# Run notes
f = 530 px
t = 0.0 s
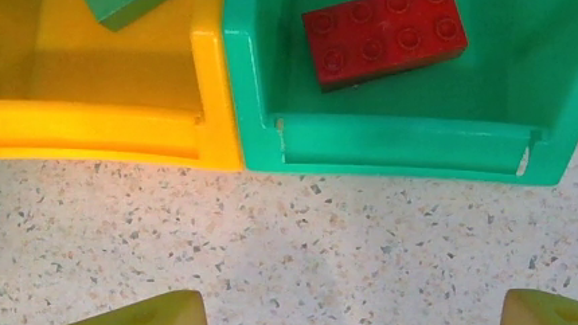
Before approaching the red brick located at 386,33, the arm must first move 15 millimeters right and 9 millimeters up.
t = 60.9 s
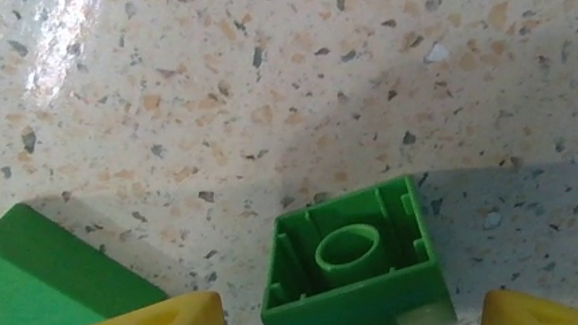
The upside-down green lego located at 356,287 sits 8 millimeters from the gripper's fingertips.
